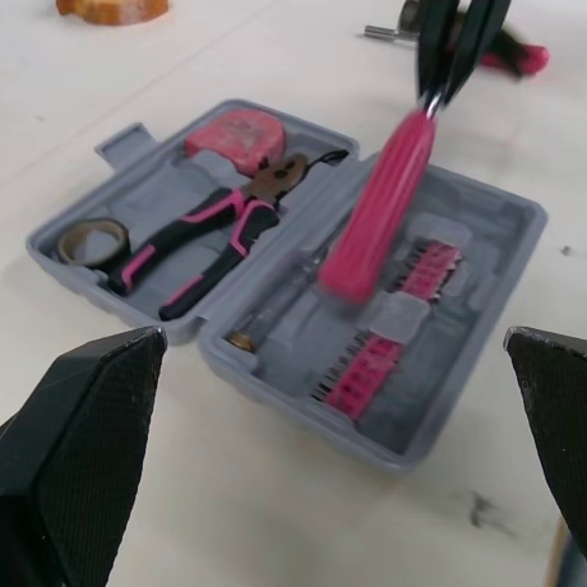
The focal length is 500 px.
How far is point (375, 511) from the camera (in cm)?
20.5
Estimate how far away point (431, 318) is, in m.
0.257
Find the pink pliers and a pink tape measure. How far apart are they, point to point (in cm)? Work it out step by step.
Pink pliers: at (181, 234), depth ≈ 29.4 cm
Pink tape measure: at (226, 134), depth ≈ 35.0 cm
Gap in the image plane ≈ 8.0 cm
Depth gap = 35.0 - 29.4 = 5.6 cm
Total distance = √(gap in the image plane² + depth gap²) = √(8.0² + 5.6²) = 9.8 cm
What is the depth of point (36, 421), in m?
0.063
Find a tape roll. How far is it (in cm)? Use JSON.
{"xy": [87, 239], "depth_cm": 29.9}
